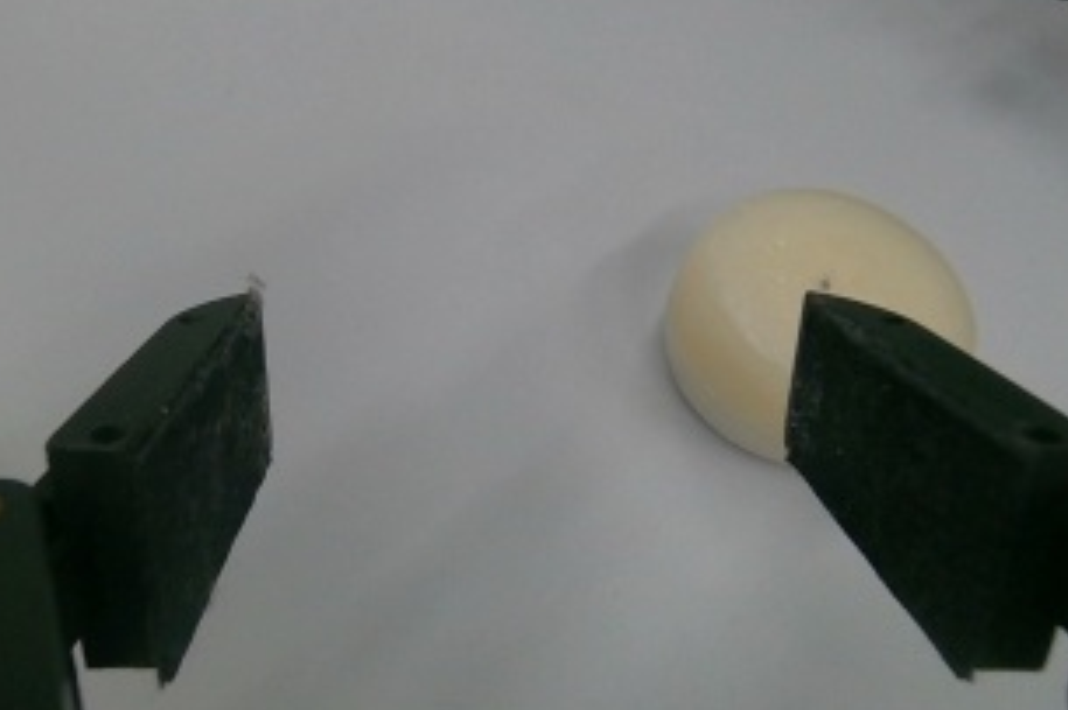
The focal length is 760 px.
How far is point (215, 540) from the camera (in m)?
0.082
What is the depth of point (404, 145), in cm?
24.0
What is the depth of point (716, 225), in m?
0.184
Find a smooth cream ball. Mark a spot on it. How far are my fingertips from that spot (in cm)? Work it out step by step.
Where the fingertips would meet: at (513, 348), depth ≈ 11.4 cm
Smooth cream ball: at (807, 239), depth ≈ 17.9 cm
Forward = object depth − fingertip depth = 17.9 − 11.4 = 6.5 cm
Right of the fingertips ≈ 7.5 cm
Down from the fingertips ≈ -2.1 cm
Distance = √(forward² + right² + down²) = √(6.5² + 7.5² + (-2.1)²) = 10.1 cm
